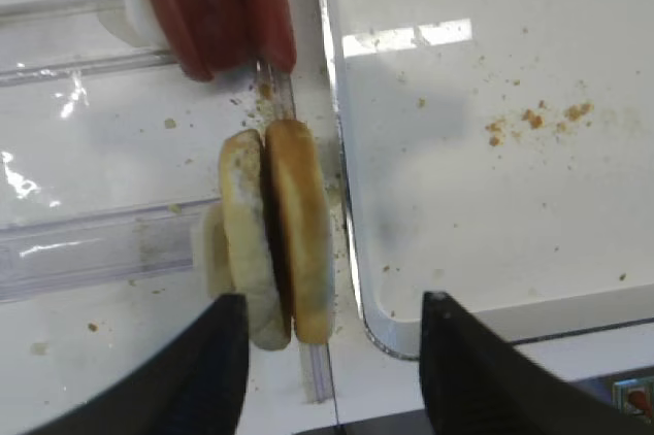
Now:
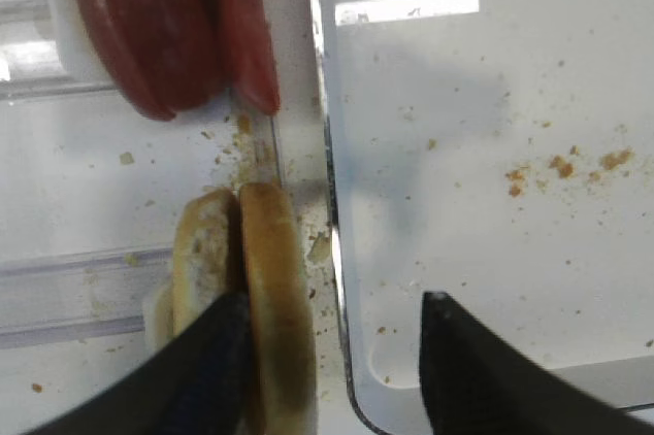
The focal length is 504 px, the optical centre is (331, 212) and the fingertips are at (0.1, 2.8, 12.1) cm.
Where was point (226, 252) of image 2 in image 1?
[259, 168]
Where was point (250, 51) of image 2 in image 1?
[273, 10]
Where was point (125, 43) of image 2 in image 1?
[178, 6]
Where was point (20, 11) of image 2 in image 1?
[85, 4]
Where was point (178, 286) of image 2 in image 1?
[225, 189]
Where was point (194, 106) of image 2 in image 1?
[228, 68]
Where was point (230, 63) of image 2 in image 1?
[257, 27]
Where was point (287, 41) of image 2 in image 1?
[298, 21]
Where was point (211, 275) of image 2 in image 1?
[249, 182]
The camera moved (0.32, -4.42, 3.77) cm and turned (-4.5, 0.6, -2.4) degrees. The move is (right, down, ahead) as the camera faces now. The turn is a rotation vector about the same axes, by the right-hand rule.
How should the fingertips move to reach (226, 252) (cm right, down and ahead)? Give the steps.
Match in image 1: (259, 168)
Lens distortion: small
With the camera's turn undone = (259, 168) rotated by (4.5, -0.6, 2.4) degrees = (256, 125)
Disparity in y = 125 − 252 = -127 px
Pixels from centre = 125 − 212 = -87 px
Depth = (focal length × move down − pixels from centre × move ahead) / disparity = (504 × (-4.42) − (-87) × 3.77) / (-127) = (-2227.68 − (-327.99)) / (-127) = -1899.69 / (-127) = 15.0 cm
Right of the camera = (x − centre x) × depth / focal length = (226 − 331) × 15.0 / 504 = -3.1 cm
Down from the camera = (y − centre y) × depth / focal length = (252 − 212) × 15.0 / 504 = 1.2 cm
From the fingertips = (right, down, depth) − fingertips = (-3.1, 1.2, 15.0) − (0.1, 2.8, 12.1) = (-3.2, -1.6, 2.9) cm
Would closing now pinch that exact spot? no
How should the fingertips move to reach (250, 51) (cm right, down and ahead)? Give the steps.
Match in image 1: (273, 10)
Lens distortion: small
With the camera's turn undone = (273, 10) rotated by (4.5, -0.6, 2.4) degrees = (275, -40)
Disparity in y = -40 − 51 = -91 px
Pixels from centre = -40 − 212 = -252 px
Depth = (focal length × move down − pixels from centre × move ahead) / disparity = (504 × (-4.42) − (-252) × 3.77) / (-91) = (-2227.68 − (-950.04)) / (-91) = -1277.64 / (-91) = 14.0 cm
Right of the camera = (x − centre x) × depth / focal length = (250 − 331) × 14.0 / 504 = -2.2 cm
Down from the camera = (y − centre y) × depth / focal length = (51 − 212) × 14.0 / 504 = -4.5 cm
From the fingertips = (right, down, depth) − fingertips = (-2.2, -4.5, 14.0) − (0.1, 2.8, 12.1) = (-2.3, -7.3, 1.9) cm
Would closing now pinch that exact spot? no
